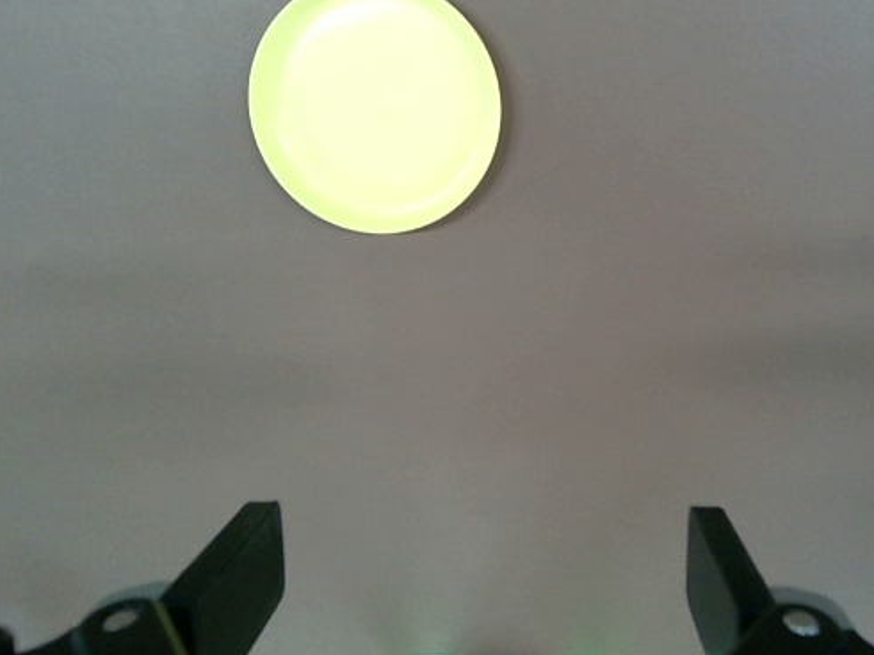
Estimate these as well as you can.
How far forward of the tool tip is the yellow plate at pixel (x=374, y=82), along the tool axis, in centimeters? 36.9
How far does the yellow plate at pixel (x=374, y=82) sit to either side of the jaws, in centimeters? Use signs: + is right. -10.8
